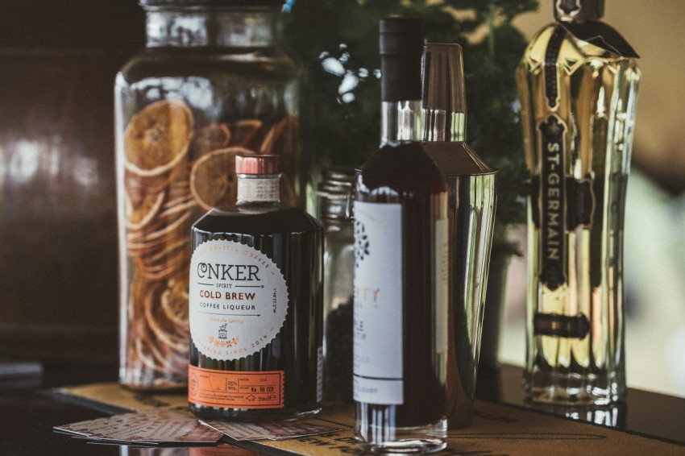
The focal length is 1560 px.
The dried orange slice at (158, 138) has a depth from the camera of one hundred twenty-two centimetres.
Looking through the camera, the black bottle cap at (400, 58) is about one hundred one centimetres away.
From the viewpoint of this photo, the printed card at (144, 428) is one hundred ten centimetres away.
